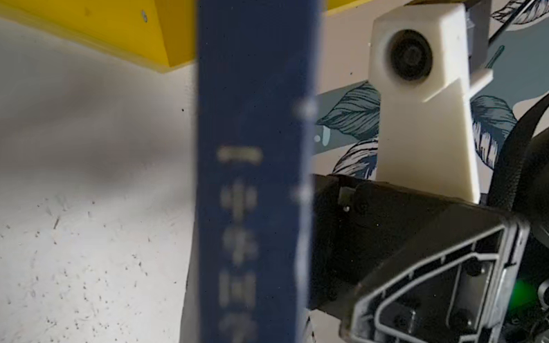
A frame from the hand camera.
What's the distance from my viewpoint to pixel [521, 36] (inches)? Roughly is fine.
Close to 28 inches.
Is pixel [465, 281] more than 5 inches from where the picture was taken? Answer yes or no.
yes
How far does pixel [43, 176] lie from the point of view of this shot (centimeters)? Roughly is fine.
Around 26 centimeters.
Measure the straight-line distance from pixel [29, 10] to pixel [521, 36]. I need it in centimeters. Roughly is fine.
Looks like 64 centimeters.
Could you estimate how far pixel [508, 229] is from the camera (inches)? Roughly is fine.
I'd say 7 inches.
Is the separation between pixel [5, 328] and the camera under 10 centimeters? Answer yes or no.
no
